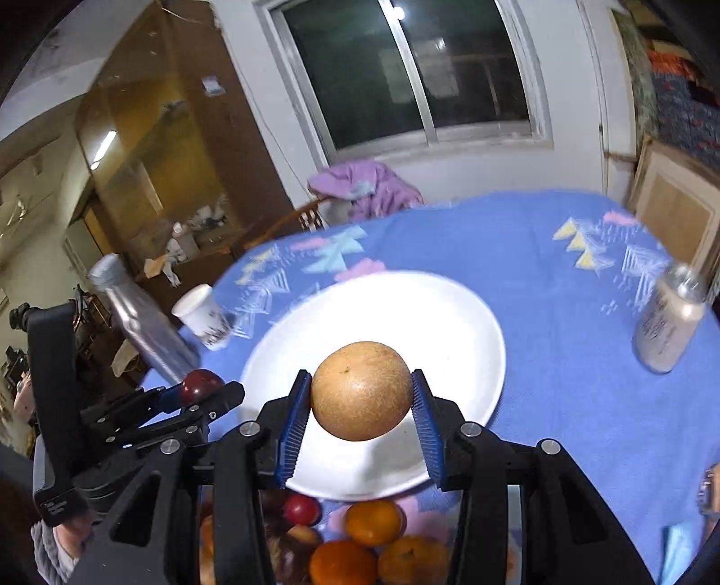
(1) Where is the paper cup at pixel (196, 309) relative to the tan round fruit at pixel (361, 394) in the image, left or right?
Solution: Left
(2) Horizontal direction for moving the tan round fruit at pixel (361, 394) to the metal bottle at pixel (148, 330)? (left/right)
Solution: Left
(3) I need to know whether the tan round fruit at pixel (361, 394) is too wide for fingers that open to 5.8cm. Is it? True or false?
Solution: False
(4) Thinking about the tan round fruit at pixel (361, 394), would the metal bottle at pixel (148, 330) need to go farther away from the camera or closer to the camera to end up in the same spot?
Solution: Closer
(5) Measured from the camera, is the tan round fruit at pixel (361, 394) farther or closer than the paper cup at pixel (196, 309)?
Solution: Closer
